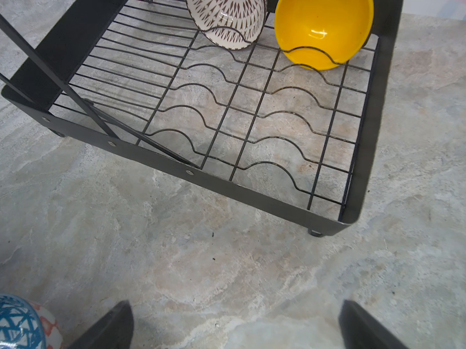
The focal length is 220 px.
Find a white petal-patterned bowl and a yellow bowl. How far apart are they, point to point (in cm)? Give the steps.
White petal-patterned bowl: pixel (228, 15), depth: about 32.3 cm
Yellow bowl: pixel (326, 21), depth: about 27.9 cm
Gap across the image: about 13.2 cm
Depth gap = 32.3 - 27.9 = 4.4 cm
Total distance = sqrt(gap across the image^2 + depth gap^2) = sqrt(13.2^2 + 4.4^2) = 13.9 cm
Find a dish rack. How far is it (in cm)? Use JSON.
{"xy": [261, 128], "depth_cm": 28.6}
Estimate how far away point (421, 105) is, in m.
0.286
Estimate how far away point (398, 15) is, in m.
0.251
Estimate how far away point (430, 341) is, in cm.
20.6
